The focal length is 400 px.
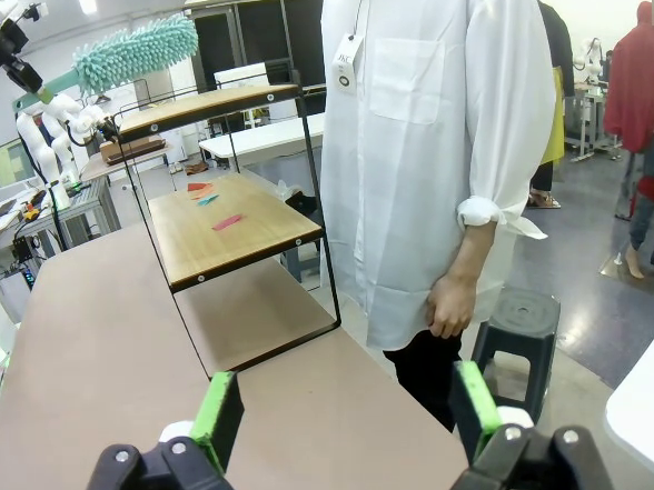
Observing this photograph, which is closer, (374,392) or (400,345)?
(374,392)

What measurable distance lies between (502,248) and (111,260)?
35.48 inches

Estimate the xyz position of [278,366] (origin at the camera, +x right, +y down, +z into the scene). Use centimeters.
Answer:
(-6.6, 16.5, 52.5)

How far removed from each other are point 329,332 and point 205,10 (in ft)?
22.46

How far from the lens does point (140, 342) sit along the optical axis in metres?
0.61

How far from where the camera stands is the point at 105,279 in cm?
83.3

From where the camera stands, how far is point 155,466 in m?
0.09

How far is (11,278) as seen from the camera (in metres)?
2.03

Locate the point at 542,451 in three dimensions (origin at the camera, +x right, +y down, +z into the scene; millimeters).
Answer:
(57, 54, 85)

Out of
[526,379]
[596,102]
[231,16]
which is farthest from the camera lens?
[231,16]

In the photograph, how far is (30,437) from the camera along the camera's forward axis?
422mm

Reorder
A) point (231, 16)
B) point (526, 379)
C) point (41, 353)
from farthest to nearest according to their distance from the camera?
point (231, 16) → point (526, 379) → point (41, 353)

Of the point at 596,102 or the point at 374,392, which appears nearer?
the point at 374,392

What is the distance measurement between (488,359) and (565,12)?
479.6 cm

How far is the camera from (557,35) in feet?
6.20

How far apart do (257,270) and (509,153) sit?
1.655ft

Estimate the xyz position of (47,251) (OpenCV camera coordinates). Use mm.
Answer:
(-1883, 26, 2232)

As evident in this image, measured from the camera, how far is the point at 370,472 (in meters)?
0.36

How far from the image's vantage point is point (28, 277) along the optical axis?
2.13 metres

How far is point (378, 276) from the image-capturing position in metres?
0.73

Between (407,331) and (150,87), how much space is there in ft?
19.92

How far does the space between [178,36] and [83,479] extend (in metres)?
0.82

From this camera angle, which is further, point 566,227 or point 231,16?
point 231,16
